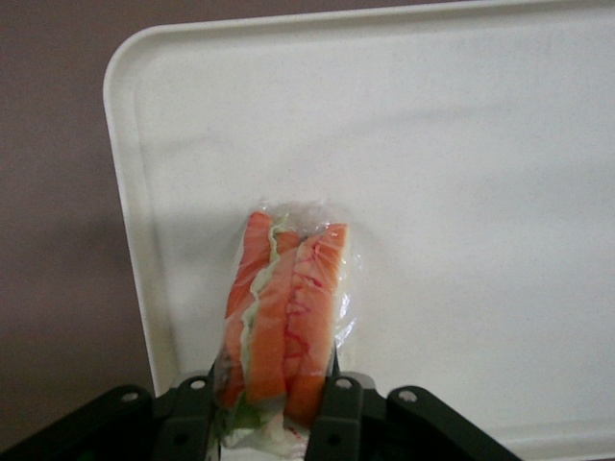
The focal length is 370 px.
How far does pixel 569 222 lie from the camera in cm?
21.5

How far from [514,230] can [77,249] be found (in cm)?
25.1

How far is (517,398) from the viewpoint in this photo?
0.233 metres

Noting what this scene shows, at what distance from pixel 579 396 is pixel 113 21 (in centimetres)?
34.8

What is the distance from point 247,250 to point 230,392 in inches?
2.48

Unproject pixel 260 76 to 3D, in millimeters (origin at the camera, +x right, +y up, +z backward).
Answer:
(-26, 84, -195)

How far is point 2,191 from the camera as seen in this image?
20.4 cm

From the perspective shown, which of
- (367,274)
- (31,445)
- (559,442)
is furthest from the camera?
(559,442)

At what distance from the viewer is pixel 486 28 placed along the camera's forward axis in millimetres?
195

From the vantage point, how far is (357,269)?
0.706ft

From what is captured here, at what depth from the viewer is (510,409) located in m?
0.235

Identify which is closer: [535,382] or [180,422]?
[180,422]

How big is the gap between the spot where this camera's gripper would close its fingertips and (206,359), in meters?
0.079

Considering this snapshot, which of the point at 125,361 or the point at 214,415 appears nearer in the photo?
the point at 214,415

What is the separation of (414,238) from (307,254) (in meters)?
0.088

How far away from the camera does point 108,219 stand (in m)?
0.209

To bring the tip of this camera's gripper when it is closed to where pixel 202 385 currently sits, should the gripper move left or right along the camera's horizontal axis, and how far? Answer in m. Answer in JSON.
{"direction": "left", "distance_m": 0.021}

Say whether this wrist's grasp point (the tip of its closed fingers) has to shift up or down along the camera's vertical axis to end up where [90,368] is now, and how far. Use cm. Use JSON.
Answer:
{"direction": "down", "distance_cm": 2.8}

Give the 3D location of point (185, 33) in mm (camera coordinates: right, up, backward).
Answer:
(-64, 104, -190)

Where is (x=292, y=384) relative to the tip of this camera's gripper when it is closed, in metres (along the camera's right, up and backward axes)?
(0.007, 0.006, 0.048)

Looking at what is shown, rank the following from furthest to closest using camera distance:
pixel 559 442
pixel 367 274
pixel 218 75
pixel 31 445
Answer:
pixel 559 442 → pixel 367 274 → pixel 218 75 → pixel 31 445

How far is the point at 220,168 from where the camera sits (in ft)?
0.664

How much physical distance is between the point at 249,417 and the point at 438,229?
0.147 m

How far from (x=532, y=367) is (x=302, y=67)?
0.225m

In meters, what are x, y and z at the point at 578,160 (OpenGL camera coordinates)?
(0.152, 0.042, -0.209)

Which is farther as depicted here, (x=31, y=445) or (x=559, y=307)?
(x=559, y=307)

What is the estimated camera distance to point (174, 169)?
0.202 metres
